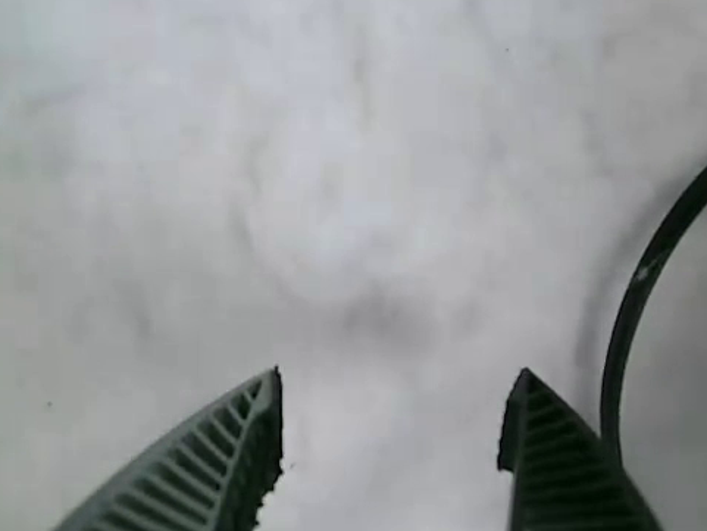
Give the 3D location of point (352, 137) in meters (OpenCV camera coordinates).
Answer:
(0.000, -0.024, 0.124)

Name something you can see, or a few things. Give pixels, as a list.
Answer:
- black cable (638, 280)

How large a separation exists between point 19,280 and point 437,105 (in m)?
0.087

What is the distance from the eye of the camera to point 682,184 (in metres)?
0.126

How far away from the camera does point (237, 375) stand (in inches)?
5.22

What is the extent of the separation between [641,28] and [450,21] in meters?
0.033

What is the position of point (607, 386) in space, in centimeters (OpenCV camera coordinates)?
(4.8, 2.3, 13.2)

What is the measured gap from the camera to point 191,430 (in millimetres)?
106

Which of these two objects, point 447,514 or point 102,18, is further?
point 447,514

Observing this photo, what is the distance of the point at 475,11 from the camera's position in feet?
0.393

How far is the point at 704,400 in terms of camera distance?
135 mm

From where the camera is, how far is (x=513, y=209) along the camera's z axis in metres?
0.127

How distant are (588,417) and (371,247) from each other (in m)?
0.055

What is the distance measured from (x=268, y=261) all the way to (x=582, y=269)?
0.059m

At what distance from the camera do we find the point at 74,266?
12.8 cm

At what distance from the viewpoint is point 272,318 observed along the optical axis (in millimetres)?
131
